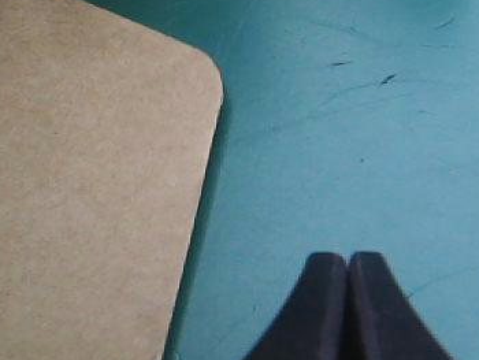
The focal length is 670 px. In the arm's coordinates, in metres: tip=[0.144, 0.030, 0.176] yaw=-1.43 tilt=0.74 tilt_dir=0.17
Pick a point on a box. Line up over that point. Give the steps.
Box: at (39, 237)
Going straight down, the gripper lands at: (345, 337)
Offset right in the image ≈ -0.096 m
Offset up in the image ≈ 0.028 m
Image right, in the arm's axes = (cos(yaw), sin(yaw)) = (cos(-1.43), sin(-1.43)) = (0.140, -0.990)
Image up, in the arm's axes = (-sin(yaw), cos(yaw)) = (0.990, 0.140)
Move = offset right * image right + offset up * image up = -0.096 * (0.140, -0.990) + 0.028 * (0.990, 0.140) = (0.014, 0.099) m
New position = tip + move = (0.144, 0.030) + (0.014, 0.099) = (0.158, 0.129) m
Length of the move = sqrt(0.014^2 + 0.099^2) = 0.100 m
Lined up already (within 0.02 m)? 0.100 >= 0.02, so no
